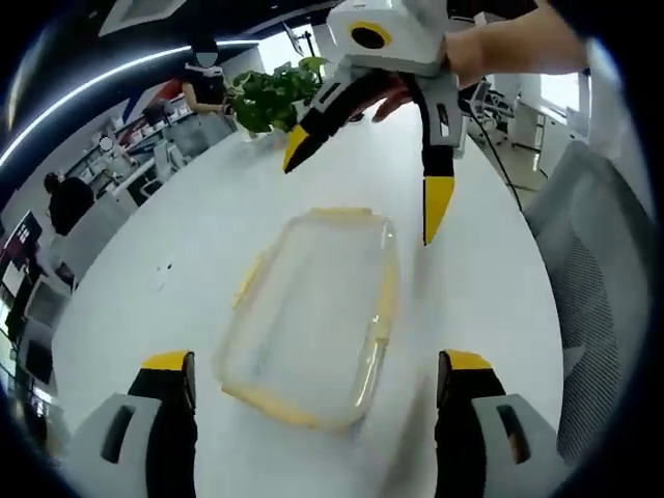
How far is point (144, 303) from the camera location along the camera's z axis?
282 millimetres

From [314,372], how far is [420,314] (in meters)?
0.114

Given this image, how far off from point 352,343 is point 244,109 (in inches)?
26.12

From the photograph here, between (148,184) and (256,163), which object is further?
(148,184)

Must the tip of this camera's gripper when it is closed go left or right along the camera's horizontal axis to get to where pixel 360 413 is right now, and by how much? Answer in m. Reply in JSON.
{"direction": "right", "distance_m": 0.030}

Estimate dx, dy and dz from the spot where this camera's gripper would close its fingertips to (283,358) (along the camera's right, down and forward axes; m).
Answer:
(-0.039, 0.052, 0.068)

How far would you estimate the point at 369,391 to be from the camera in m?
0.156

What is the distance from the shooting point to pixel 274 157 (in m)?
0.576

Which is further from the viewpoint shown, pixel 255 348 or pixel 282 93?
pixel 282 93

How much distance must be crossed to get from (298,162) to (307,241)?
0.405ft

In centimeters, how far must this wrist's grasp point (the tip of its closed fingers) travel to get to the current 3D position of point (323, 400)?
8.2

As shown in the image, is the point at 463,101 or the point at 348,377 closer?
the point at 463,101

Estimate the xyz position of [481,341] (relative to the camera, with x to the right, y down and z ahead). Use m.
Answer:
(0.147, 0.086, 0.158)

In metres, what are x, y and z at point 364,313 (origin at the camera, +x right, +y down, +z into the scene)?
(0.037, 0.061, 0.211)

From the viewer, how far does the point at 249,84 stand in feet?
1.544

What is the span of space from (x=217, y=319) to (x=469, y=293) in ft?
0.959

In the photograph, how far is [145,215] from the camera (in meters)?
0.587

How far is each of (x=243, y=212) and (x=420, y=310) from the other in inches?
13.68

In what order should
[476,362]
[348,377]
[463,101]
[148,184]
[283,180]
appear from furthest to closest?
[148,184] > [283,180] > [348,377] > [463,101] > [476,362]

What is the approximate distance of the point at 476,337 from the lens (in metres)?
0.163

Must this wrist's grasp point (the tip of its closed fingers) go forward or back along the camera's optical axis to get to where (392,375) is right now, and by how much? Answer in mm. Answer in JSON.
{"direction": "forward", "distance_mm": 38}

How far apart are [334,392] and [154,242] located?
0.529 meters

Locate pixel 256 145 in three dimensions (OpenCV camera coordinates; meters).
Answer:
(-0.262, -0.395, 0.724)

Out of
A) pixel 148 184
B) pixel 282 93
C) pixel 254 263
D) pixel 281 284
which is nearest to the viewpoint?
pixel 281 284

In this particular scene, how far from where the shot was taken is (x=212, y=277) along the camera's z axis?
0.290 m

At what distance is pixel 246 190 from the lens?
1.506ft

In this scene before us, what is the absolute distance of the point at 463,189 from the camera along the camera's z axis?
0.318 metres
